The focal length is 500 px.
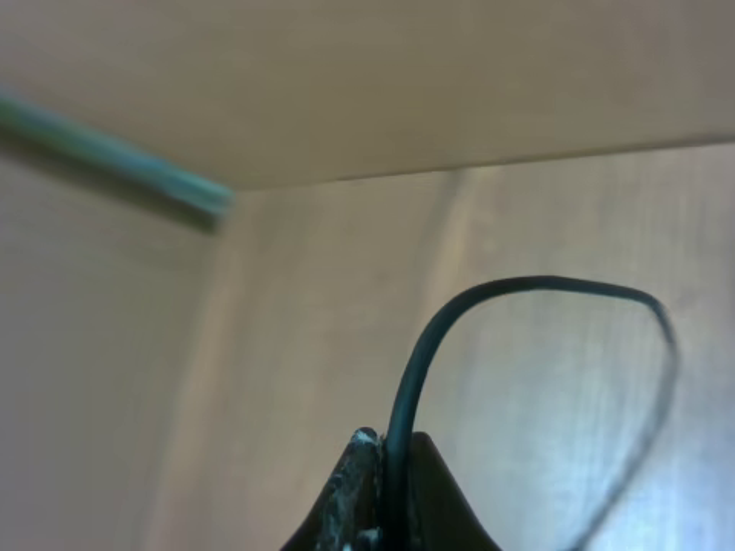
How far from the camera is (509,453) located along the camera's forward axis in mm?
390

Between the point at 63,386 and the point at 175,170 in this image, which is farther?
the point at 175,170

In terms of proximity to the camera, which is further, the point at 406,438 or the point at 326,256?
the point at 326,256

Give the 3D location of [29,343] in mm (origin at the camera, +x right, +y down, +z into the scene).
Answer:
(-370, 75, 571)

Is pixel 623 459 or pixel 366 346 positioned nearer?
pixel 623 459

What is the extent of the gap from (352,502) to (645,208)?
380 millimetres

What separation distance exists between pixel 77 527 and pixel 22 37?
1.744 feet

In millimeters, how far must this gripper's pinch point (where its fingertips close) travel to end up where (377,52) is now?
295

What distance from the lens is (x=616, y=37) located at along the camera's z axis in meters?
0.267

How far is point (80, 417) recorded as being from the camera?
61.0cm

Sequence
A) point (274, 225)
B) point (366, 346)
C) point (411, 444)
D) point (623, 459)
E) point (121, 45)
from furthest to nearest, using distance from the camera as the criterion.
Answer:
point (274, 225) → point (366, 346) → point (121, 45) → point (623, 459) → point (411, 444)

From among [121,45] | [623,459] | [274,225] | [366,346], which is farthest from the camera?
[274,225]

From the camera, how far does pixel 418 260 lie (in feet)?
1.615

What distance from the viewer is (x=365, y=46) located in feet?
1.067

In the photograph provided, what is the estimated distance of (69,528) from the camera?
23.84 inches

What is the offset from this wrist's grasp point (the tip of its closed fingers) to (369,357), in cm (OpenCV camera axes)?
(-0.4, 4.8, 40.6)

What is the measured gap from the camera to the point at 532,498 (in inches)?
14.58

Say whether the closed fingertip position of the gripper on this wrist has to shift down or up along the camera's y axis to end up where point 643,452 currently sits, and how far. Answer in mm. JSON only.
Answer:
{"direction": "down", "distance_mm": 88}

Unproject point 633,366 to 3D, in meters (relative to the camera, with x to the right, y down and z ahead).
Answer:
(0.193, 0.066, 0.348)

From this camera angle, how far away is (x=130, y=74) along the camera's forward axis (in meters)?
0.431

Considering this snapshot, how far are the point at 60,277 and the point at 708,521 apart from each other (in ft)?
2.146

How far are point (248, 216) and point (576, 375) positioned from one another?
477 mm

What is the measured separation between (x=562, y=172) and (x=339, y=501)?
0.408 metres

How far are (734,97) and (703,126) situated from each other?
38 millimetres

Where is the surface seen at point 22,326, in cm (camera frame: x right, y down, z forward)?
(-37.4, 5.6, 56.4)

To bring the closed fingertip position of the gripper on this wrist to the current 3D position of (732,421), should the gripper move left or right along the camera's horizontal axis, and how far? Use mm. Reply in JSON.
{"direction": "right", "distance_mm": 229}

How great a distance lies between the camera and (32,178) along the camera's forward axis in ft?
1.859
